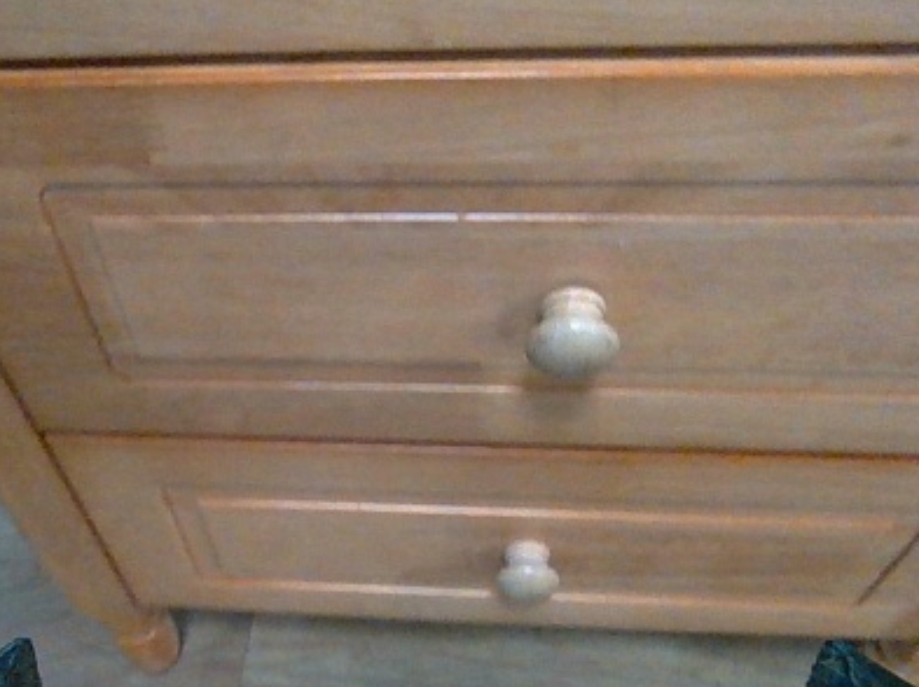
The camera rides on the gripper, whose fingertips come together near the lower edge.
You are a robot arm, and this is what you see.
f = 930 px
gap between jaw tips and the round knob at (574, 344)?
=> 17.0 centimetres
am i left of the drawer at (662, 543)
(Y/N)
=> Y
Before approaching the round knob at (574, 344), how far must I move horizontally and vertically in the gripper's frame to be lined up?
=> right 5.8 centimetres; down 3.0 centimetres
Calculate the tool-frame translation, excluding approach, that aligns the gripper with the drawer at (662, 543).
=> right 12.4 centimetres; down 14.5 centimetres
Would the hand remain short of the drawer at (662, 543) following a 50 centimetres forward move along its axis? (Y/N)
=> N
